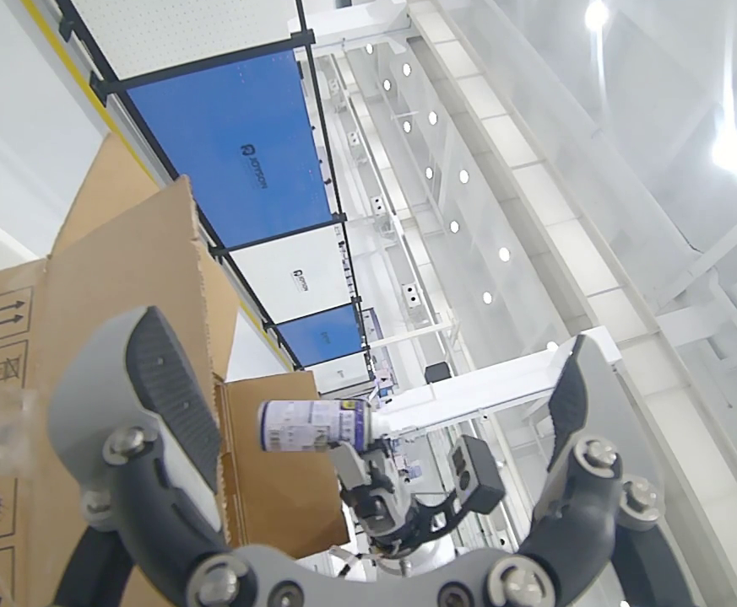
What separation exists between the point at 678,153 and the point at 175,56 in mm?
4636

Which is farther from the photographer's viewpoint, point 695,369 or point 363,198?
point 363,198

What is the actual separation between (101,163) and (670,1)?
5.36m

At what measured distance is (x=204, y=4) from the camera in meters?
1.86

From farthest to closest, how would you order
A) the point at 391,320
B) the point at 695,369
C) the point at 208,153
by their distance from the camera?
1. the point at 391,320
2. the point at 695,369
3. the point at 208,153

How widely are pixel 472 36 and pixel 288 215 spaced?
17.759ft

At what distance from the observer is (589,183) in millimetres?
5183

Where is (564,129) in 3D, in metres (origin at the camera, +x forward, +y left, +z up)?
(5.332, -2.594, 2.320)

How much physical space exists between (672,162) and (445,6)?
4800 mm

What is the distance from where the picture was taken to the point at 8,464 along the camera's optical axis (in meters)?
0.19

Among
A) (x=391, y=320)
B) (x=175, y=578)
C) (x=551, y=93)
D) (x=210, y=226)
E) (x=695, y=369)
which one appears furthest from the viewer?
(x=391, y=320)

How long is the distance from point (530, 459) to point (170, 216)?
297.21 inches

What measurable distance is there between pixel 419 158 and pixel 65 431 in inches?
341.20

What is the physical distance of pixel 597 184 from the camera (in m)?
5.09

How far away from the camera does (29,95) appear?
147.2 centimetres

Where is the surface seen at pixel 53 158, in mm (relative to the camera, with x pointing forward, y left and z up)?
(1536, 1223, 567)

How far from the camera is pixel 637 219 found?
4.67 metres

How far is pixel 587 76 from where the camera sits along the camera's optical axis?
4.79m

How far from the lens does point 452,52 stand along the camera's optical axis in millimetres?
6572

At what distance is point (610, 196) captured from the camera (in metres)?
4.93

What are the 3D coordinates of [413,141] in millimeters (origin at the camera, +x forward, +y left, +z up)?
(8216, -907, 3286)

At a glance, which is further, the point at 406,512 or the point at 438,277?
the point at 438,277

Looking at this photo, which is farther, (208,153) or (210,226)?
(210,226)
